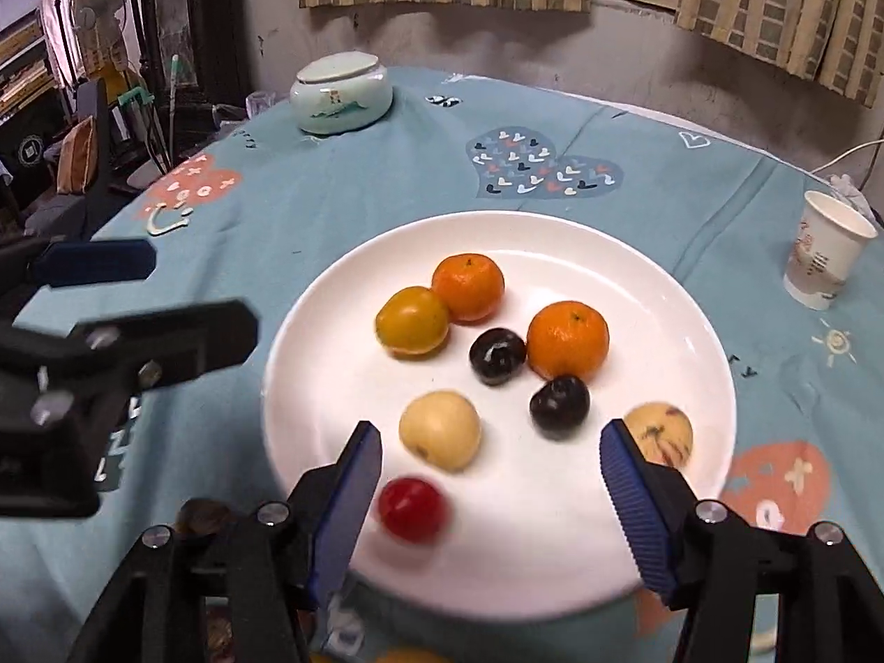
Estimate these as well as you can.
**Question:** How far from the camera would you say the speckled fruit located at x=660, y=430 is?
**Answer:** 19 cm.

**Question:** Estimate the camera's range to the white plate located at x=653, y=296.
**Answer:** 26 cm.

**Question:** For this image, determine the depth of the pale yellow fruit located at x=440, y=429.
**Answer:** 19 cm.

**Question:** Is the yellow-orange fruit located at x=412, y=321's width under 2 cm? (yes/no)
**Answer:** No.

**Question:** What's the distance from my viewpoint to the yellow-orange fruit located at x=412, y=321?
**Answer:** 23 cm.

